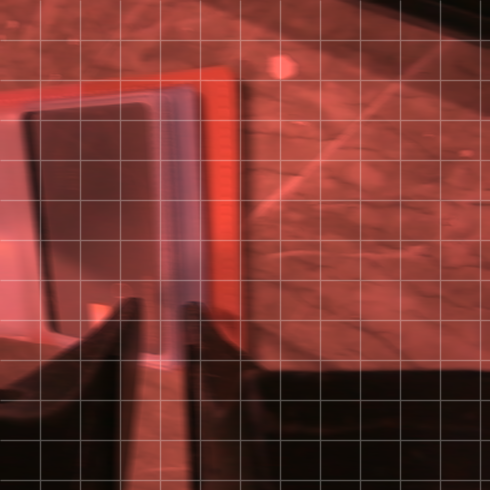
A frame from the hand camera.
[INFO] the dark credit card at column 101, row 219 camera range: 16.5 centimetres
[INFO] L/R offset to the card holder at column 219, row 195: right 1.6 centimetres
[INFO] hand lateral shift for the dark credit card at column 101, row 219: left 2.4 centimetres
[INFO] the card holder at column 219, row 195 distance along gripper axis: 2.8 centimetres
